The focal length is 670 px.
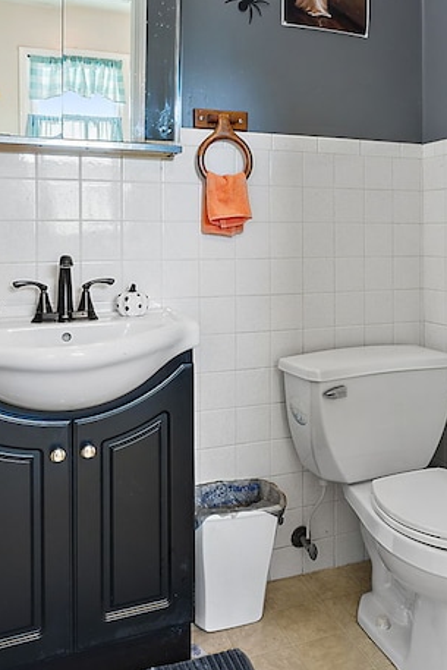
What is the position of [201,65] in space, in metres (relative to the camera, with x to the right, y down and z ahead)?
(-0.07, -0.82, 1.92)

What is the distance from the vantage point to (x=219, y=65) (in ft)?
6.37

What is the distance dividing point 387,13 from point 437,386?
1.26 meters

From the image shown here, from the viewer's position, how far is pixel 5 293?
1814 mm

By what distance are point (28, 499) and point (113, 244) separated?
684 mm

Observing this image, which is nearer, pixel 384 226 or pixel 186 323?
pixel 186 323

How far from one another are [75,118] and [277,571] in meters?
1.50

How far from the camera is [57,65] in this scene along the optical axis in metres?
1.77

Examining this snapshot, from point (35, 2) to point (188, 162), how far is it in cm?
59

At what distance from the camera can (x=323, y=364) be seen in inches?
76.4

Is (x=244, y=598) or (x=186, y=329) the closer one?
(x=186, y=329)

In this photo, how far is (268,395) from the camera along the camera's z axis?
2118 millimetres

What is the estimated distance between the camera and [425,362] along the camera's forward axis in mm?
1988

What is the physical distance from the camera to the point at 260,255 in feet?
6.72

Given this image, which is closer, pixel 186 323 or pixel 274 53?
pixel 186 323

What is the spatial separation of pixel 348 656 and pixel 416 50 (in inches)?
73.6

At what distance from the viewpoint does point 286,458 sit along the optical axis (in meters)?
2.16

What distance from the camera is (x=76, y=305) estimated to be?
6.05 feet

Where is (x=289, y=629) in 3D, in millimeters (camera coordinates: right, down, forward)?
(190, 792, 1988)

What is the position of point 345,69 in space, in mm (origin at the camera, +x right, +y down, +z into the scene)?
(404, -885, 2086)

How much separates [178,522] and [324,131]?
1.24 m
